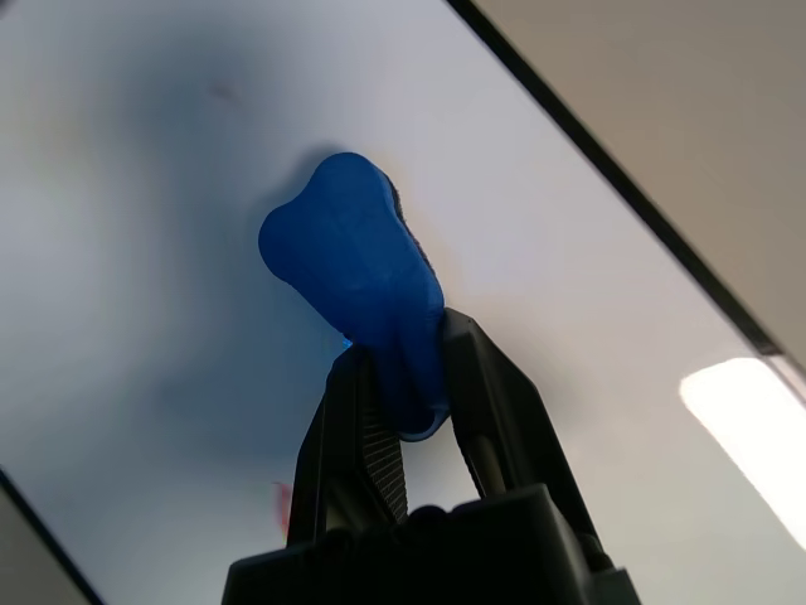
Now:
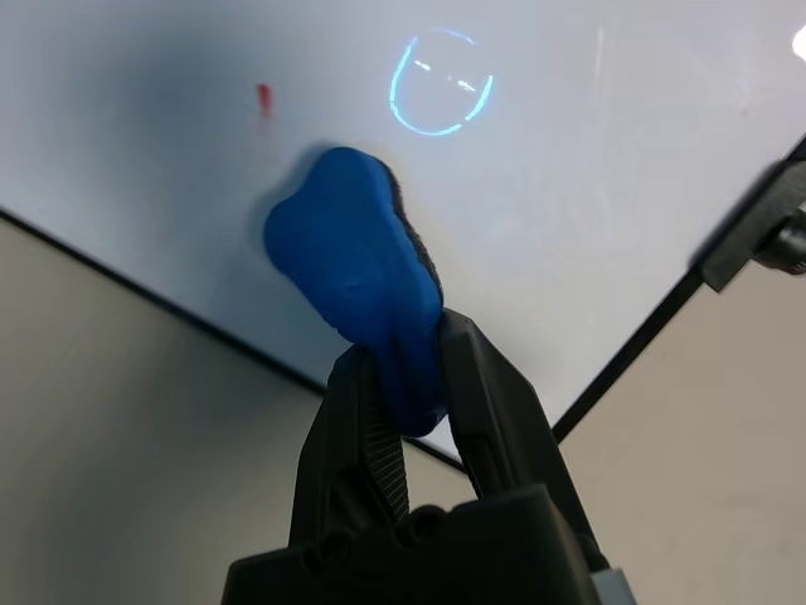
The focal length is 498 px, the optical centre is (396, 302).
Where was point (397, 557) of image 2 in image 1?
on the gripper
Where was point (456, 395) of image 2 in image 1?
on the gripper
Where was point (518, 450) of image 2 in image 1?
on the gripper
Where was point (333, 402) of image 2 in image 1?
on the gripper
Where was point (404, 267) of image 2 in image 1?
moved
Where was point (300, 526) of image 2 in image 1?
on the gripper
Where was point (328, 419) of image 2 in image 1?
on the gripper
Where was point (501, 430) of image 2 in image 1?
on the gripper
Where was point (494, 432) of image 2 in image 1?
on the gripper
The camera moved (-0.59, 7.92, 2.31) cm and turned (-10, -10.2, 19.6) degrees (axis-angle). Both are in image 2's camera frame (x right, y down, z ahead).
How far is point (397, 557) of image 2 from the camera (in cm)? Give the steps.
Same point in image 1: it moves with the camera, so can't triangulate
Depth ≈ 6.7 cm
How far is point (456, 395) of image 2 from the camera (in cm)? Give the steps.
Same point in image 1: it moves with the camera, so can't triangulate
Depth ≈ 9.4 cm
